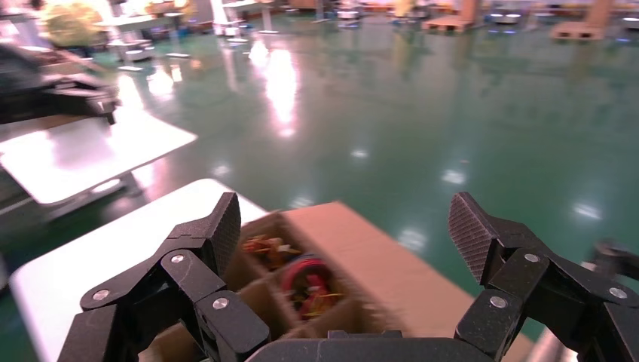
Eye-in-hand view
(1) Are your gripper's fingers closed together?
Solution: No, they are spread apart.
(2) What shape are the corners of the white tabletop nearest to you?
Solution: They are rounded.
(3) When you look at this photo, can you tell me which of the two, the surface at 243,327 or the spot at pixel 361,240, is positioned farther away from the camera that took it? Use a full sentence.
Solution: Between the surface at 243,327 and the spot at pixel 361,240, the more distant from the lens is the spot at pixel 361,240.
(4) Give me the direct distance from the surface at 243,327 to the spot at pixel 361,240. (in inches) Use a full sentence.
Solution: The actual distance between the surface at 243,327 and the spot at pixel 361,240 is close to 18.0 inches.
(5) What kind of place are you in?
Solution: A large indoor hall
